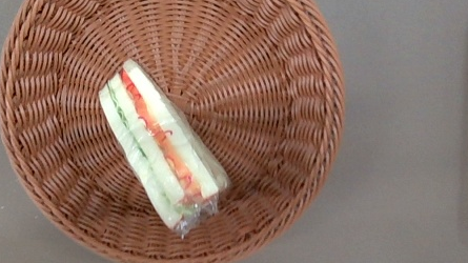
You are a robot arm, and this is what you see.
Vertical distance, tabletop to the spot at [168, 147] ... 96 mm
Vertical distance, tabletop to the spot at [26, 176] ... 53 mm
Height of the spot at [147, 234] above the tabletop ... 29 mm
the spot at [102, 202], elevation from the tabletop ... 17 mm
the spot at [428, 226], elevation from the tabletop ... 0 mm
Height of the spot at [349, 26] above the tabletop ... 0 mm
